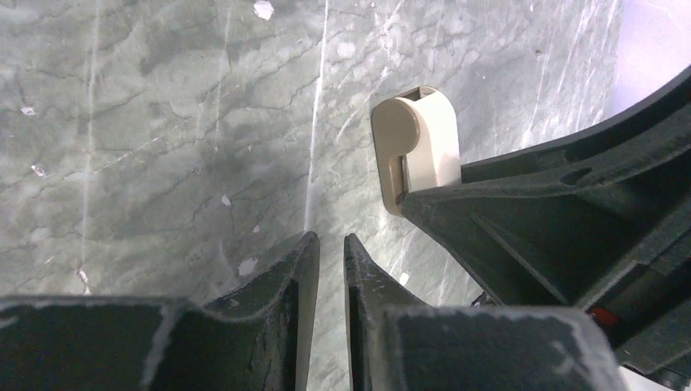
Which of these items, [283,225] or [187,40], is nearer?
[187,40]

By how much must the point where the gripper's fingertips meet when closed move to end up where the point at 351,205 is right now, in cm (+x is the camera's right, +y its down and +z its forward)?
(0.9, -1.4, 2.1)

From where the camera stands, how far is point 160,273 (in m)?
0.117

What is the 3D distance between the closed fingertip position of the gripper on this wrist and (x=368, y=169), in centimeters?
4.4

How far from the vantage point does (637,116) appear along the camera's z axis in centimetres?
12.0

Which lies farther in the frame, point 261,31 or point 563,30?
point 563,30

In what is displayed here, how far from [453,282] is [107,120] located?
9.12 inches

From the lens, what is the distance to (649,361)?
10.7 cm

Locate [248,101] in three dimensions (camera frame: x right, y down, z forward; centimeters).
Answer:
(-3.4, -3.4, 12.5)

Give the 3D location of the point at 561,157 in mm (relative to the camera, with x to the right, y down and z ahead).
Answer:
(87, -16, 140)

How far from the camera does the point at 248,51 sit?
122 millimetres

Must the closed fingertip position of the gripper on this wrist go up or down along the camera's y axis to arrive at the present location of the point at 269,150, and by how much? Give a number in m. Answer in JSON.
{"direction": "up", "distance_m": 0.036}

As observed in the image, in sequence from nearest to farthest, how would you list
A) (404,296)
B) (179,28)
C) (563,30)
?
(404,296) < (179,28) < (563,30)

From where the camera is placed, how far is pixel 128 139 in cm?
10.3

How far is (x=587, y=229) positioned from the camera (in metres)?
0.116

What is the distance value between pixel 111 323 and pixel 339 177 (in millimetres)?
132

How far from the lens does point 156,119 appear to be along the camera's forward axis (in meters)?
0.107

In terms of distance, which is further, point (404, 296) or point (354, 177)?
point (354, 177)

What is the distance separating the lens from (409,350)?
3.2cm

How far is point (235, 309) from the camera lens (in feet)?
0.229

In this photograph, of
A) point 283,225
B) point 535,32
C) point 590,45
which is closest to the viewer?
point 283,225

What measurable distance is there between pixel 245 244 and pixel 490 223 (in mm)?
97

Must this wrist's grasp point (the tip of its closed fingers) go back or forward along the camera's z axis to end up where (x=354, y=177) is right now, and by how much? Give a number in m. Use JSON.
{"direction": "forward", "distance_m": 0.019}

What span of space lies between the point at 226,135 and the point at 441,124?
9.0cm

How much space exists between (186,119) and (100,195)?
0.110ft

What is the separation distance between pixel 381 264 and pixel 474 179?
0.223 ft

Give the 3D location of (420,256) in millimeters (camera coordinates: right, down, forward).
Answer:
(47, 37, 220)
